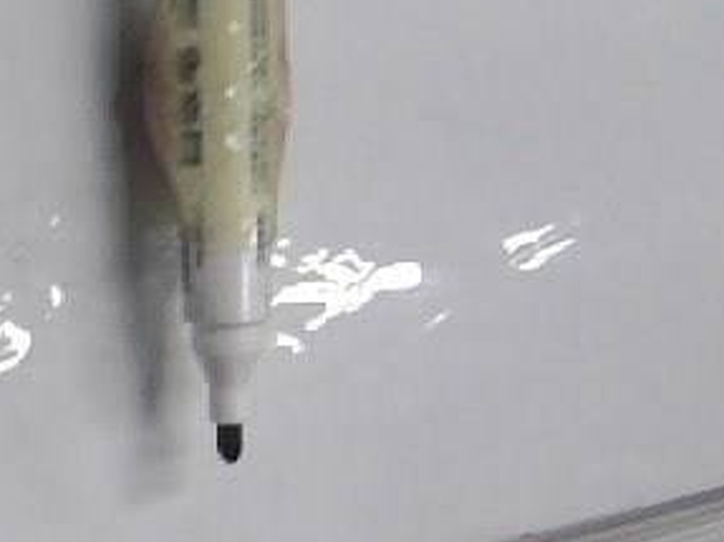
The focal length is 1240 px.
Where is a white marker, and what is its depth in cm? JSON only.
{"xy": [218, 56], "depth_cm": 20.2}
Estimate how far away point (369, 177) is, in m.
0.251
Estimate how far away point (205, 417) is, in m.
0.242
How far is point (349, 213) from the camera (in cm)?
25.0
